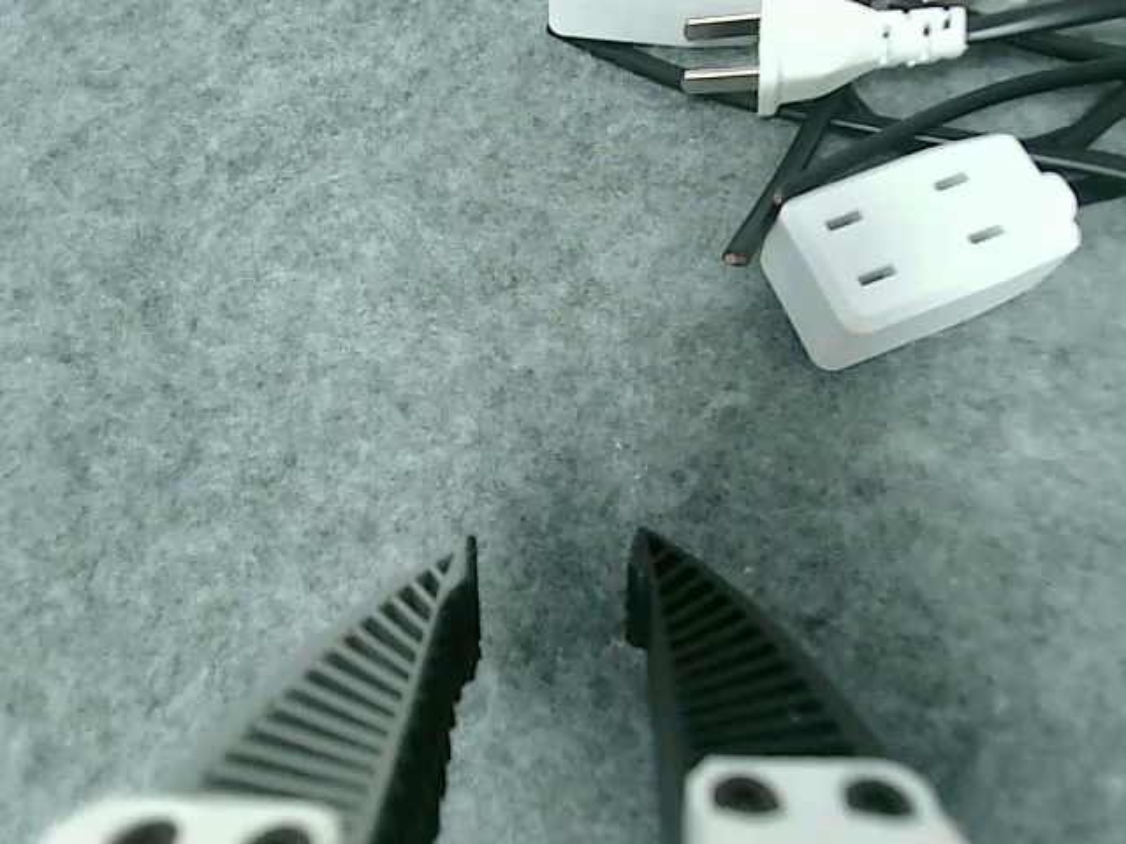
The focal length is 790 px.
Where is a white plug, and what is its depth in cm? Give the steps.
Pixel: (889, 255)
Endpoints: (780, 298), (1067, 185)
Size in the image = √((1067 - 780)² + (298 - 185)²) = 308 px
Real size ≈ 5.4 cm
Depth = focal length × real size / size in the image = 790 × 5.4 / 308 = 13.9 cm
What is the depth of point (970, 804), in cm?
13.5
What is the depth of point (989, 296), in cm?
14.5
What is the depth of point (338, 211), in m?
0.18
